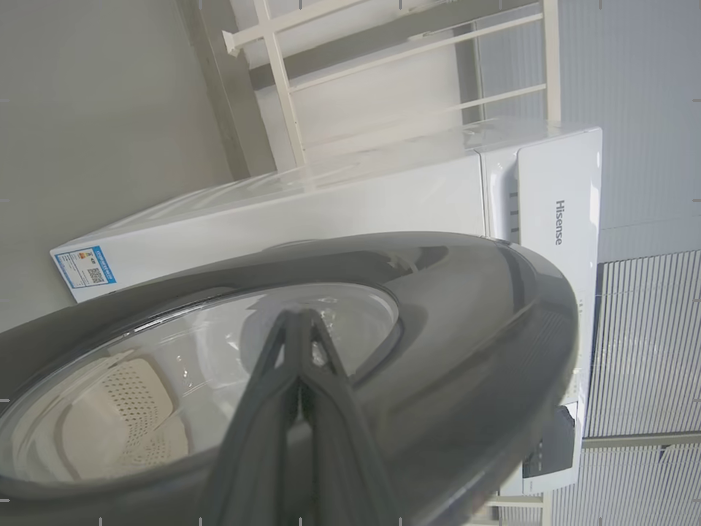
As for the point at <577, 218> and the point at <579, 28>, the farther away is the point at <579, 28>.
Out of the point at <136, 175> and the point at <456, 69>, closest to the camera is the point at <136, 175>.
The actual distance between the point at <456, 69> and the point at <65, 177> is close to 96.3 centimeters.
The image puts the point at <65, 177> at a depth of 56.0 centimeters.
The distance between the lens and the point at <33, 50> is 51.1 centimeters.
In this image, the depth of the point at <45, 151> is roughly 52.9 centimeters.
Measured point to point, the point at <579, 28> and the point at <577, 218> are 85.0 centimeters apart.
